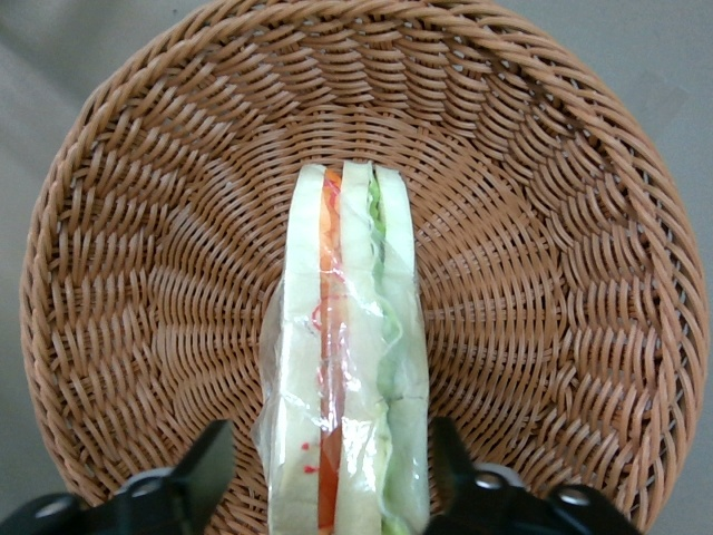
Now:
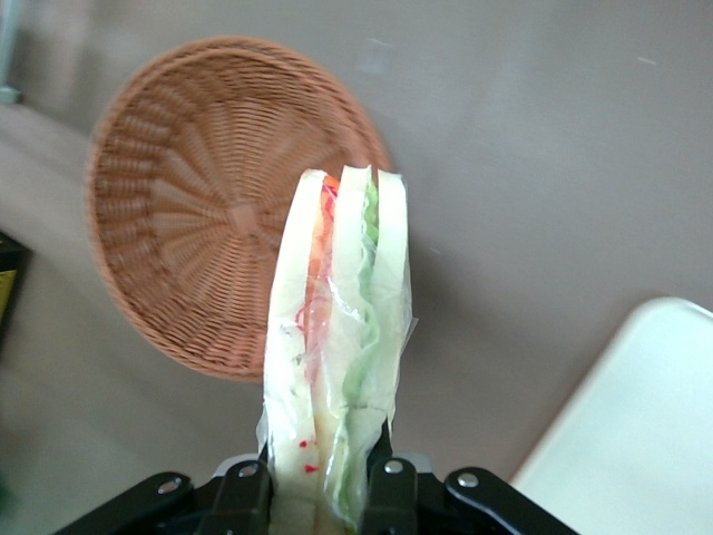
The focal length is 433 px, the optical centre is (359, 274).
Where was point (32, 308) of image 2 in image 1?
out of view
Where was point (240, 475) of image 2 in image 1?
on the gripper
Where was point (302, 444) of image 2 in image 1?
moved
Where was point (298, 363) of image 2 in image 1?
moved
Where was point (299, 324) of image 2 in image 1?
moved
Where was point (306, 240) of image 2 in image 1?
moved
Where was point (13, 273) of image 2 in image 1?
out of view
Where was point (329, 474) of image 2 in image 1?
moved
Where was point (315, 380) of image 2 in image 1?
moved
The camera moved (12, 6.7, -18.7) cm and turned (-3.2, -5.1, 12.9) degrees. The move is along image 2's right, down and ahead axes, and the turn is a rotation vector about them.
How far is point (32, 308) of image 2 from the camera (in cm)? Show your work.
Same point in image 1: out of view, so can't triangulate
Depth ~ 50.7 cm
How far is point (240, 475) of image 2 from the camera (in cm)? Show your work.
Same point in image 1: it moves with the camera, so can't triangulate
Depth ~ 11.2 cm
